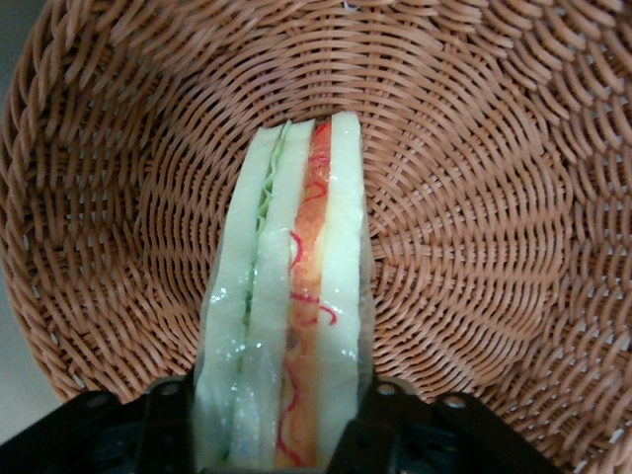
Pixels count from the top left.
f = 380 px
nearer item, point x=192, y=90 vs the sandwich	The sandwich.
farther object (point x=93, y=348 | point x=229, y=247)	Point x=93, y=348.
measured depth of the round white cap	Round white cap not visible.
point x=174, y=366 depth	21.2 centimeters.
